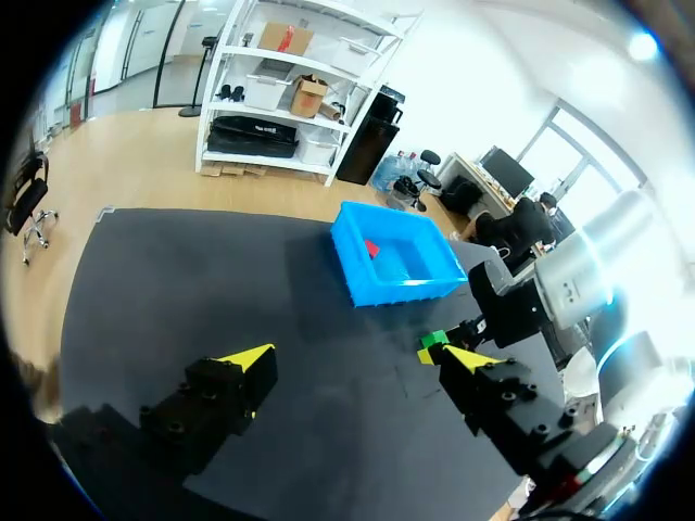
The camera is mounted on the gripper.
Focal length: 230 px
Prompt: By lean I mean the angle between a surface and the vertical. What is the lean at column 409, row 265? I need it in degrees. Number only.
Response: 89

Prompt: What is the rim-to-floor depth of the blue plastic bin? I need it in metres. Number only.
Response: 0.07

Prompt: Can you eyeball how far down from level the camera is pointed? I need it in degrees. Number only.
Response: 43

